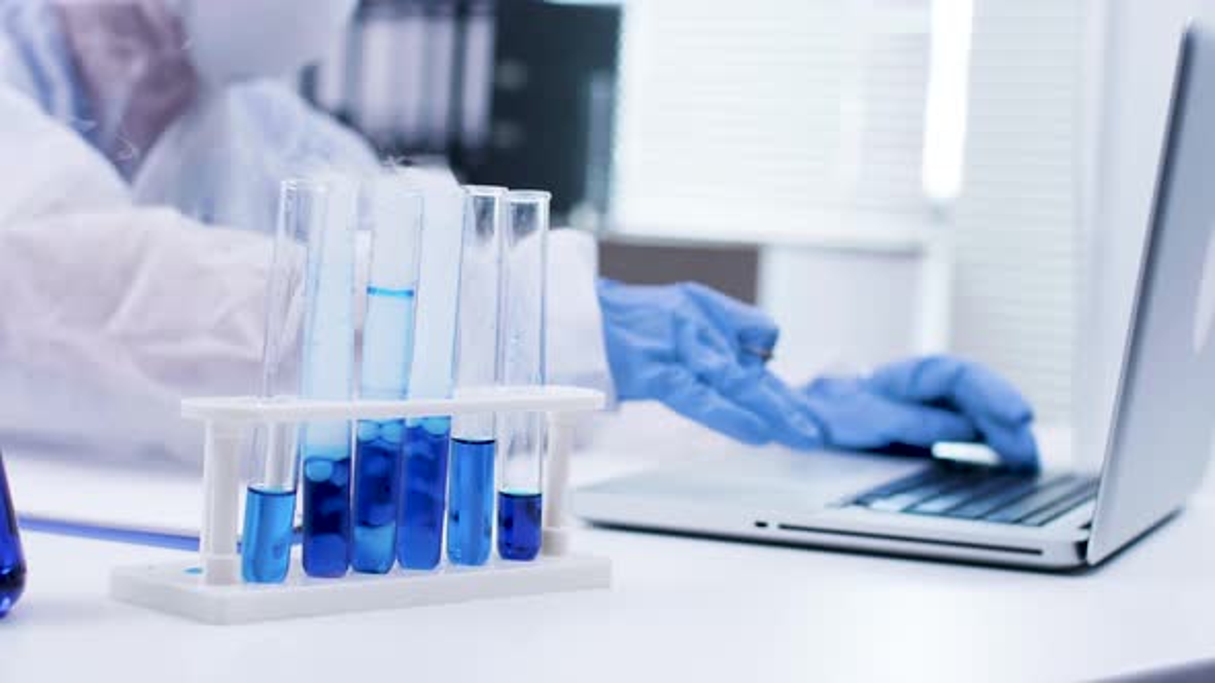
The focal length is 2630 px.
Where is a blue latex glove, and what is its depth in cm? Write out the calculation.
Pixel: (925, 408)
Opposite edges: (808, 400), (1032, 416)
Size in pixels = √((1032 − 808)² + (416 − 400)²) = 225 px
Actual size ≈ 12.3 cm
Depth = focal length × actual size / size in pixels = 2630 × 12.3 / 225 = 143.8 cm
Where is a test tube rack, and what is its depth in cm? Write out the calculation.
Pixel: (357, 593)
Opposite edges: (114, 572), (567, 486)
Size in pixels = √((567 − 114)² + (572 − 486)²) = 461 px
Actual size ≈ 16.9 cm
Depth = focal length × actual size / size in pixels = 2630 × 16.9 / 461 = 96.4 cm
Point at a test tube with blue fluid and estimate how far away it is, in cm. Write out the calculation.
Pixel: (279, 383)
Opposite edges: (262, 581), (299, 182)
Size in pixels = √((299 − 262)² + (581 − 182)²) = 401 px
Actual size ≈ 14.9 cm
Depth = focal length × actual size / size in pixels = 2630 × 14.9 / 401 = 97.7 cm
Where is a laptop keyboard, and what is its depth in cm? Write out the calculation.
Pixel: (983, 494)
Opposite edges: (853, 498), (1094, 494)
Size in pixels = √((1094 − 853)² + (498 − 494)²) = 241 px
Actual size ≈ 11.9 cm
Depth = focal length × actual size / size in pixels = 2630 × 11.9 / 241 = 129.9 cm
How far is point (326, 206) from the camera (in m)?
0.986
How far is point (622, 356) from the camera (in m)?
1.283
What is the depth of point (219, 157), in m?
1.403
